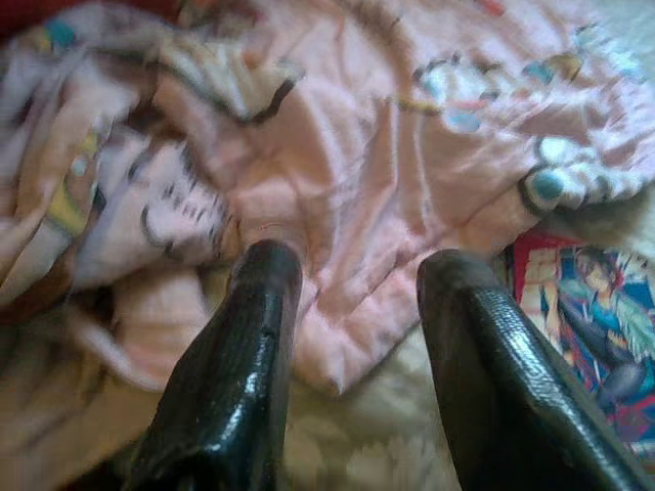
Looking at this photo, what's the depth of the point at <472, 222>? approx. 38.3 cm
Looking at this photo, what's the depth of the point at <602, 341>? approx. 35.7 cm
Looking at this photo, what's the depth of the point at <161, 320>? approx. 28.6 cm
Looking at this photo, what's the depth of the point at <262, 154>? approx. 35.7 cm
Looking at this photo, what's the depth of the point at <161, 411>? approx. 6.1 cm
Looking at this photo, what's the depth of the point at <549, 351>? approx. 6.2 cm
